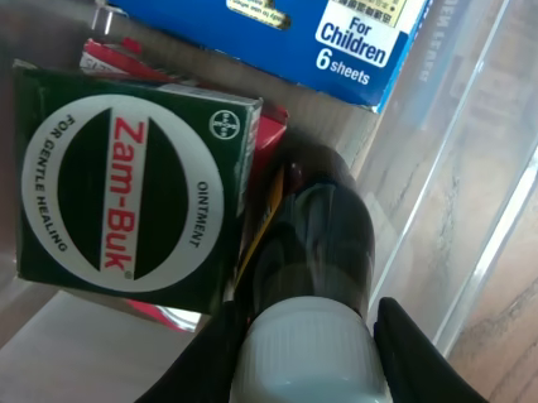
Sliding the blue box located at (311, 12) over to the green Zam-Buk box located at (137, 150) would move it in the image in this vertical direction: down.
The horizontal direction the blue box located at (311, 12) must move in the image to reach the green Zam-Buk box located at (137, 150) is left.
